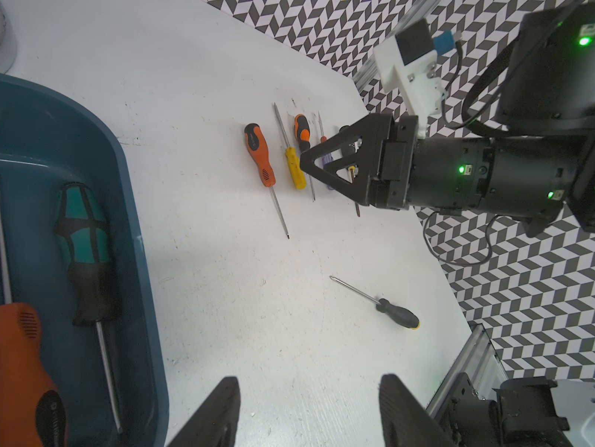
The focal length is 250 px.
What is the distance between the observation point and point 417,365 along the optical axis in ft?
1.309

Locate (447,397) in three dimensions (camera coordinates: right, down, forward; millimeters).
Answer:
(247, 270, 396)

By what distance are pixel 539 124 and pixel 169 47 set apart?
0.418 m

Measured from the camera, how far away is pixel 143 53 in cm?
32.6

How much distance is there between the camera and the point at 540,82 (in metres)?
0.160

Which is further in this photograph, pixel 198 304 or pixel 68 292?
pixel 198 304

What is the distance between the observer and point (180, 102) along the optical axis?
1.075 ft

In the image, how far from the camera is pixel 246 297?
0.877 feet

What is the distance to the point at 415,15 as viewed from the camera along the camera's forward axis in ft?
2.243

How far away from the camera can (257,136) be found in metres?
0.353

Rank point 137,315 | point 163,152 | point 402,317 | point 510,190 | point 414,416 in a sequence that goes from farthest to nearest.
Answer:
point 402,317 > point 163,152 > point 510,190 > point 137,315 > point 414,416

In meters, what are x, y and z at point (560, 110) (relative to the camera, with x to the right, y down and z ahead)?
(0.164, -0.066, 0.159)

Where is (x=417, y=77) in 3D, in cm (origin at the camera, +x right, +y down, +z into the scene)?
(10.4, -11.8, 22.5)

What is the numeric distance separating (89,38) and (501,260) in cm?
82.5

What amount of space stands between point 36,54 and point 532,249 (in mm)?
853

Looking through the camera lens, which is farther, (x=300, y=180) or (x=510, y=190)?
(x=300, y=180)

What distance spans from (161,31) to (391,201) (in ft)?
1.264

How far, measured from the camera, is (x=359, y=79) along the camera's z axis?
784 millimetres

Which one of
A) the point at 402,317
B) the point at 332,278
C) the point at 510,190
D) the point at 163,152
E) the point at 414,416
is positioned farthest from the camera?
the point at 402,317

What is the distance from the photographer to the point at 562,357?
0.528m

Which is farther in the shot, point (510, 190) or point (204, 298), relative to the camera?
point (204, 298)

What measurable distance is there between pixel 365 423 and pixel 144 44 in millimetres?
522

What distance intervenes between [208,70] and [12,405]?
0.399 meters
